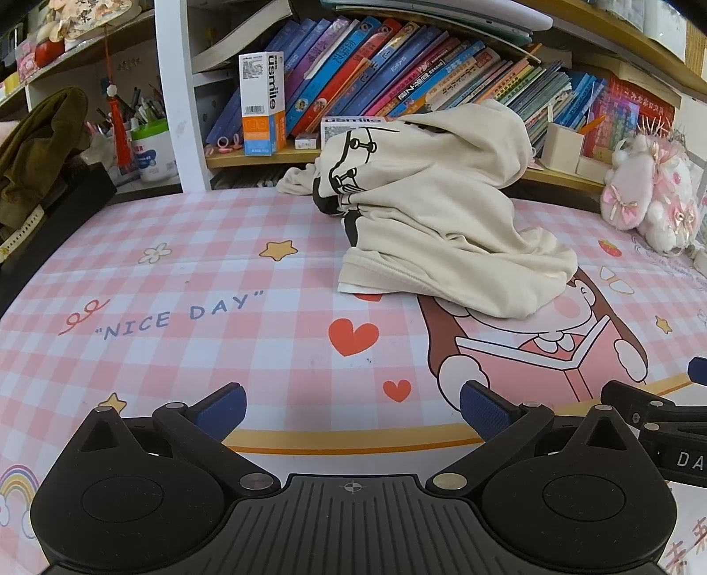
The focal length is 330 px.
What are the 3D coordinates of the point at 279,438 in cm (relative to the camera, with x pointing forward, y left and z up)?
(16.6, 4.1, -7.3)

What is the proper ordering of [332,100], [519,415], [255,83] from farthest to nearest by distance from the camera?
[332,100] > [255,83] > [519,415]

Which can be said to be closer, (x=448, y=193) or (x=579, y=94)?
(x=448, y=193)

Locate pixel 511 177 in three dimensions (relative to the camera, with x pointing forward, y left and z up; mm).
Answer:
(266, -145, 117)

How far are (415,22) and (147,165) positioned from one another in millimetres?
470

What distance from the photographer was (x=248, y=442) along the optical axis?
163 millimetres

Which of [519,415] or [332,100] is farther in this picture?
[332,100]

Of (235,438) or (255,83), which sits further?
(255,83)

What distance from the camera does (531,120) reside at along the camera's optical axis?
1.336 ft

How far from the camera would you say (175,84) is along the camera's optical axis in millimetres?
308

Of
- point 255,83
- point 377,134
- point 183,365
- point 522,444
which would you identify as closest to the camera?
point 522,444

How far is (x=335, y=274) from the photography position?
27.2 centimetres

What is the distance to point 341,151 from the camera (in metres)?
0.295

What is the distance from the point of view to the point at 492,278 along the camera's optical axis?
22.3 centimetres

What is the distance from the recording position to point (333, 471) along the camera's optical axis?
0.152 m

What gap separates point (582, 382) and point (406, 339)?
134 mm

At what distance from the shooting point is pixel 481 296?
22.8 cm

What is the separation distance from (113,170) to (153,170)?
10.7 cm

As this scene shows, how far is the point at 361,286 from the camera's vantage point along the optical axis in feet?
0.829

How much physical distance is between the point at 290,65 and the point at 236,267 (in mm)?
322

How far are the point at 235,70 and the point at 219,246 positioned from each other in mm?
324

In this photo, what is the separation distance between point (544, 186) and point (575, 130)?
0.119m

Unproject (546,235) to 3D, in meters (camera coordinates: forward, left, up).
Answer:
(0.289, -0.193, 0.069)
